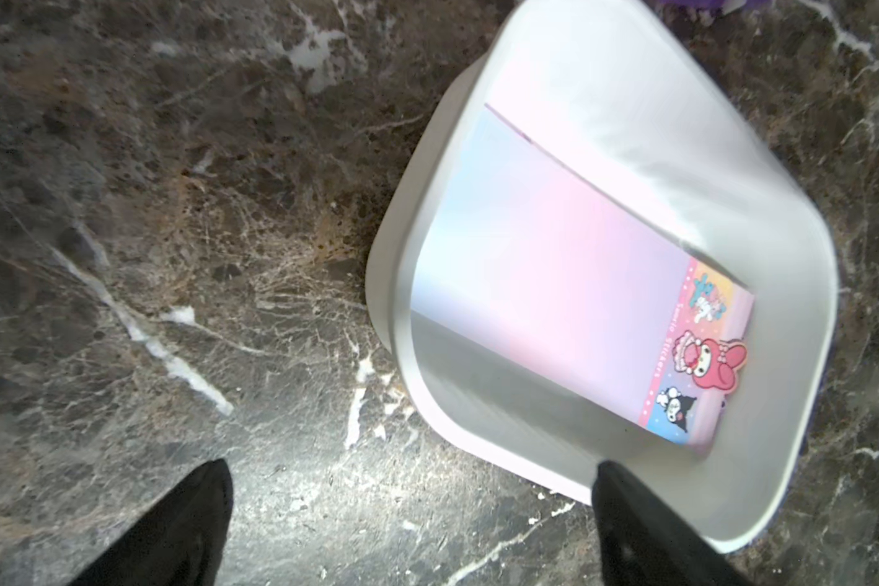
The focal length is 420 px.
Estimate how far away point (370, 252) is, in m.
0.186
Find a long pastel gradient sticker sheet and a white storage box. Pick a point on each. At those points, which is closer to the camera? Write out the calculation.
Long pastel gradient sticker sheet: pixel (545, 274), depth ≈ 22.9 cm
White storage box: pixel (586, 70), depth ≈ 18.0 cm
Compare the depths: 18.0 < 22.9
Answer: white storage box
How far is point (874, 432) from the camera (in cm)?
39.2
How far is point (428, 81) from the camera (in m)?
0.197
